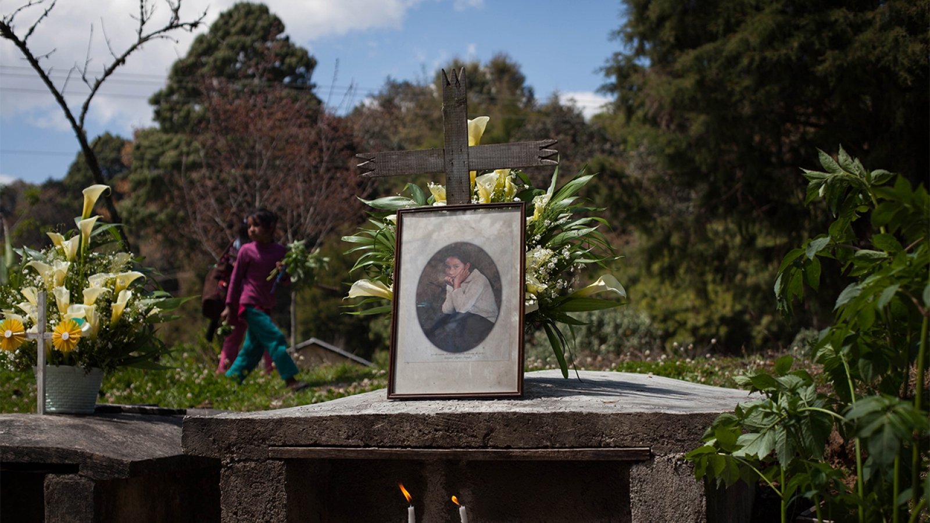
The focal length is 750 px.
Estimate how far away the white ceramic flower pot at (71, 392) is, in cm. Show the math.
Endpoints: (45, 382), (102, 382)
Physical size ≈ 27.8 cm
Apparent size = 102 − 45 = 57 px
Distance from the camera = focal length × physical size ÷ apparent size = 750 × 27.8 ÷ 57 = 365.8 cm
